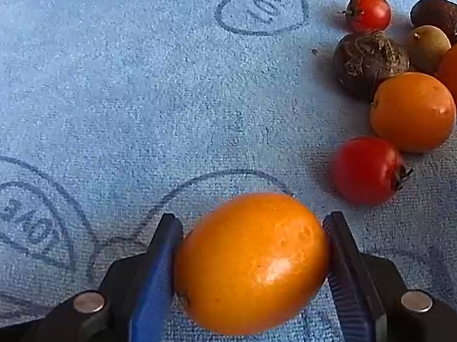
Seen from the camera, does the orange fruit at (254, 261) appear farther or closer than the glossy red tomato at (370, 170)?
Closer.
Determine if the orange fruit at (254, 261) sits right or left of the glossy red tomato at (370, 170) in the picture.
Left.
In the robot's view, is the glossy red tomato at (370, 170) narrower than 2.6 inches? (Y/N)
Y.
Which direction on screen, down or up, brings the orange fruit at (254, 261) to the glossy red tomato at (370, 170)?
Up.
